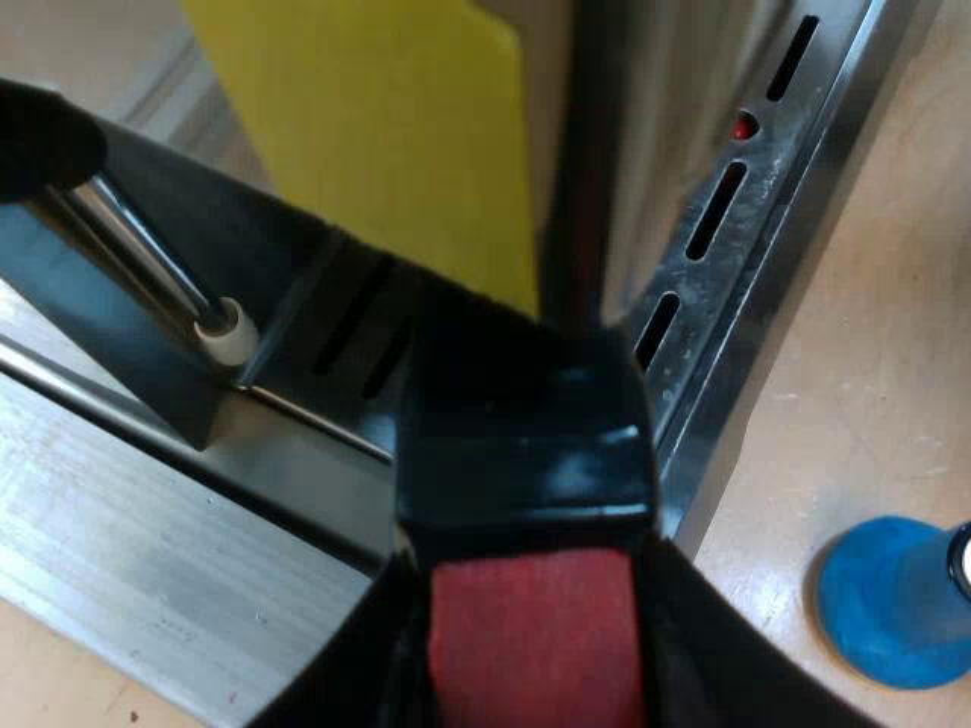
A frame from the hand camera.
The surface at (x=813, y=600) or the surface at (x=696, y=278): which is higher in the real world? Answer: The surface at (x=696, y=278).
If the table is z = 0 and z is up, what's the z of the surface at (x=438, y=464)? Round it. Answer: 21 cm.
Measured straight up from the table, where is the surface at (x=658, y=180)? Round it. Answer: 24 cm.
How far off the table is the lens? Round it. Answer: 29 cm.
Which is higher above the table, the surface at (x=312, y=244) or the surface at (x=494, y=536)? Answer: The surface at (x=494, y=536).
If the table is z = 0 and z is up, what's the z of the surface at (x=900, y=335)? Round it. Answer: 0 cm.
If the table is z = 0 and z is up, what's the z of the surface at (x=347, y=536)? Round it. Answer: 5 cm.
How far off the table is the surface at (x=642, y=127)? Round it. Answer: 24 cm.
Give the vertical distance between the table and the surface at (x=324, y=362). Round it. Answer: 6 cm.
